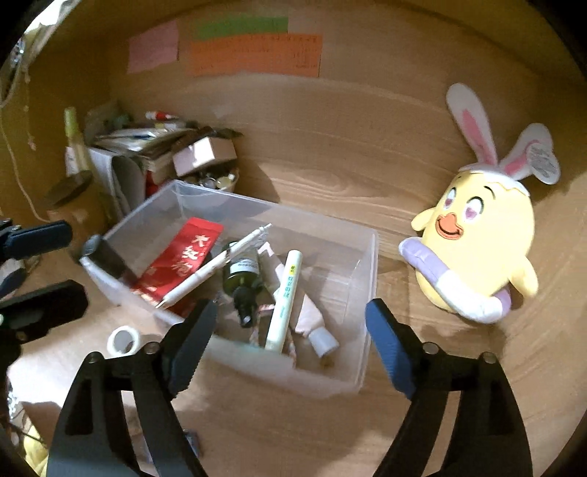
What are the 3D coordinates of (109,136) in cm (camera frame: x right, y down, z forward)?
(-30.2, -18.0, 25.8)

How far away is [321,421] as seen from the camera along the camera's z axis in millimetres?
146

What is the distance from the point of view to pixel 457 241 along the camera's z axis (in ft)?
0.598

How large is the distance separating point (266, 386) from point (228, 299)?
100 mm

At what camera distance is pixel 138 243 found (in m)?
0.223

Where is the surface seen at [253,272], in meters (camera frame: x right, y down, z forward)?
(-0.034, 0.027, 0.211)

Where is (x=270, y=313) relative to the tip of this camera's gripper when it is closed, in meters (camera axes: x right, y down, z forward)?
(-0.019, 0.032, 0.084)

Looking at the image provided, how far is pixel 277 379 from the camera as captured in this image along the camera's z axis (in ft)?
0.473

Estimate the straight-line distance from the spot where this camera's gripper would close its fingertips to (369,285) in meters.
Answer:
0.076

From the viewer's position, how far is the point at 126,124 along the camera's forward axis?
0.317 meters

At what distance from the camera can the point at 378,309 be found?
0.099m

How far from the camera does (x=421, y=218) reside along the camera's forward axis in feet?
0.970

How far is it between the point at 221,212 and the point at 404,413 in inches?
11.85

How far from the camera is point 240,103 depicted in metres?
0.287

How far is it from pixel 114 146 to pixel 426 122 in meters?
0.436

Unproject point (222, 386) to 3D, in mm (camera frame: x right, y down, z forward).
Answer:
(-59, 125, 164)

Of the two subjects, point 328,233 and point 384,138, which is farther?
point 384,138

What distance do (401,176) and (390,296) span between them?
169mm

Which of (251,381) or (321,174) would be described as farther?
(321,174)

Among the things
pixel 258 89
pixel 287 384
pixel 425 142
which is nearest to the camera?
pixel 287 384

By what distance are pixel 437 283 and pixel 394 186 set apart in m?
0.171

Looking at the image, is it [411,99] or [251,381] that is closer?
[251,381]

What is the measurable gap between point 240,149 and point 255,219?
15.1cm

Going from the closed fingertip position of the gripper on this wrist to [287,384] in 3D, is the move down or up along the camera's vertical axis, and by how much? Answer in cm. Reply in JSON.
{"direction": "down", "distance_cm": 7.3}

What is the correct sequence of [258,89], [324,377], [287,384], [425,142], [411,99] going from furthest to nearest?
[258,89] → [425,142] → [411,99] → [287,384] → [324,377]

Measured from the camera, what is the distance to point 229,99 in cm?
28.6

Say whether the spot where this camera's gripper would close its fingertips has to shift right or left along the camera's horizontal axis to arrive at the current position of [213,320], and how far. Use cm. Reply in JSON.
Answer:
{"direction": "left", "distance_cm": 3.9}
